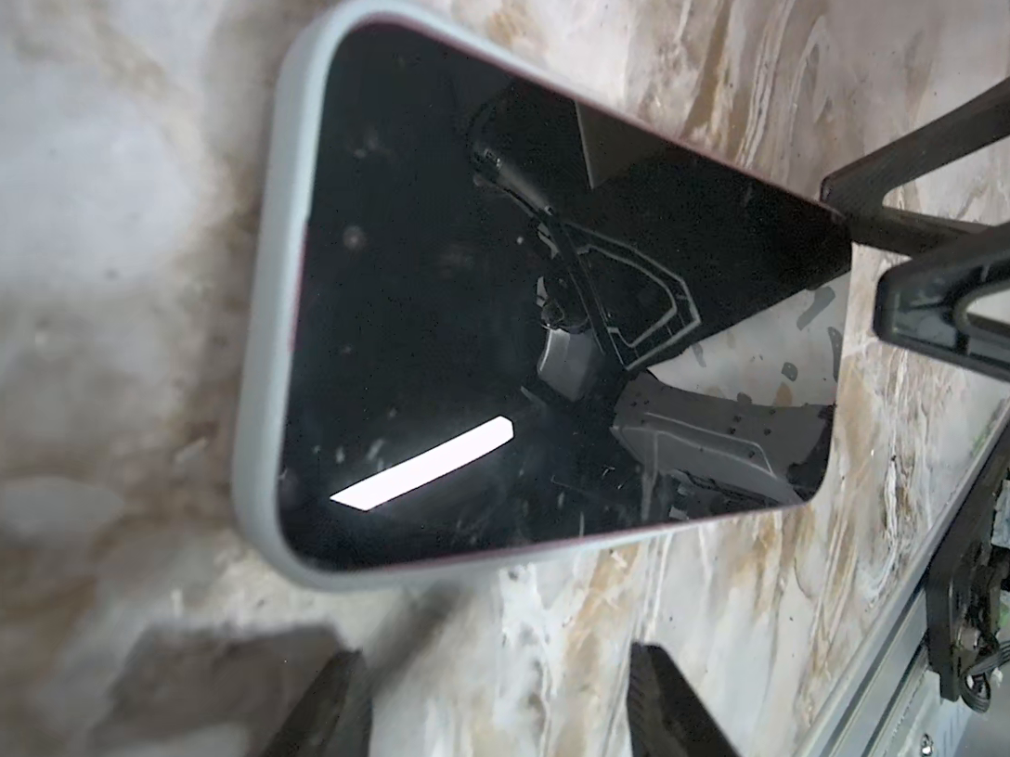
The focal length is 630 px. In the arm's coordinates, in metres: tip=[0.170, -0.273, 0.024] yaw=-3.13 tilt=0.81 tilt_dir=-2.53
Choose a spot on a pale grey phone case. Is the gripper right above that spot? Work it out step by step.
Pale grey phone case: pixel (261, 326)
Spot straight below the gripper: (428, 650)
Error right in the image ≈ -0.029 m
Error up in the image ≈ 0.051 m
Image right, in the arm's axes = (cos(yaw), sin(yaw)) = (cos(-3.13), sin(-3.13)) = (-1.000, -0.012)
Image up, in the arm's axes = (-sin(yaw), cos(yaw)) = (0.012, -1.000)
Move = error right × image right + error up × image up = -0.029 × (-1.000, -0.012) + 0.051 × (0.012, -1.000) = (0.030, -0.051) m
Target = tip + move = (0.170, -0.273) + (0.030, -0.051) = (0.200, -0.324) m
Distance to move = √(0.030² + (-0.051)²) = 0.059 m
Lined up (within 0.02 m)? 0.059 ≥ 0.02, so no
